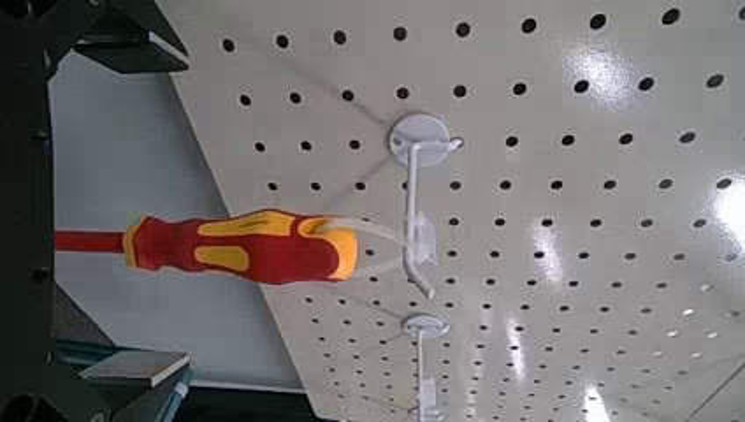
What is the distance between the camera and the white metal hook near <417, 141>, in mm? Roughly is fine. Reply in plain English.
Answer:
In this image, the depth of the white metal hook near <417, 141> is roughly 208 mm.
